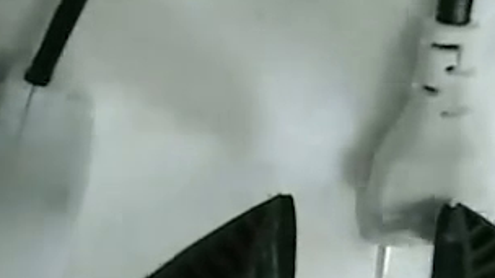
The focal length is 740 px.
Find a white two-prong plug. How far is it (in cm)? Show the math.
Position in the image: (419, 168)
Opposite edges: (383, 140), (466, 174)
Size in the image = √((466 − 383)² + (174 − 140)²) = 90 px
Real size ≈ 1.6 cm
Depth = focal length × real size ÷ size in the image = 740 × 1.6 ÷ 90 = 13.2 cm
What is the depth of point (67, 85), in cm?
12.4
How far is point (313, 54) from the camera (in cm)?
11.7
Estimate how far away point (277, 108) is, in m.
0.124
